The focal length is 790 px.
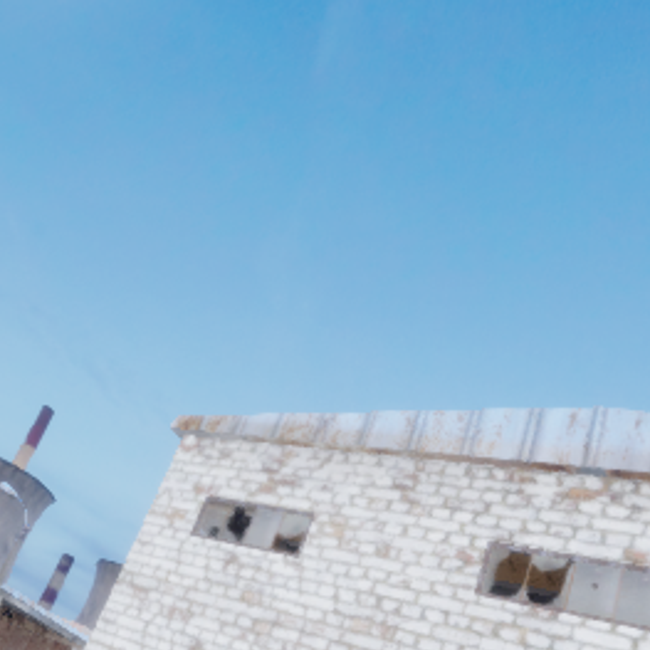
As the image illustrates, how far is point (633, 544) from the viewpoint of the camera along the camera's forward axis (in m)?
14.1

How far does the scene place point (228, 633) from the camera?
15.5 metres

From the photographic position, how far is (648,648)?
42.5 ft

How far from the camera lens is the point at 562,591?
732 inches

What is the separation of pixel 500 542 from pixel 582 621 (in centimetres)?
189

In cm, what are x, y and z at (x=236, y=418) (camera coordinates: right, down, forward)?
(-226, 241, 1890)

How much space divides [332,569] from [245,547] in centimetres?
211

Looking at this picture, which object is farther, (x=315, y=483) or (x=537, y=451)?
(x=315, y=483)

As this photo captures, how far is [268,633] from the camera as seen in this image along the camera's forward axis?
15.2 m

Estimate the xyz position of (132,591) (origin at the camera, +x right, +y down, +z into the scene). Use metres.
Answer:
(-4.42, 6.22, 17.03)

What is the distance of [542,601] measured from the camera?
2207 cm

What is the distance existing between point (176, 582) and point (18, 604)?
76.5ft

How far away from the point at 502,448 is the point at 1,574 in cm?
1734

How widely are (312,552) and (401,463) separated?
8.45 ft

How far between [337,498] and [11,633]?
116 ft

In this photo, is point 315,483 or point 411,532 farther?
point 315,483

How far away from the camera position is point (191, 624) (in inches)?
628

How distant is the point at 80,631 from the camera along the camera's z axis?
40938 mm

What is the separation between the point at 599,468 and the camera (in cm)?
1488

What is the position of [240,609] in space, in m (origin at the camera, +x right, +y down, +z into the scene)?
(-1.78, 5.96, 15.76)
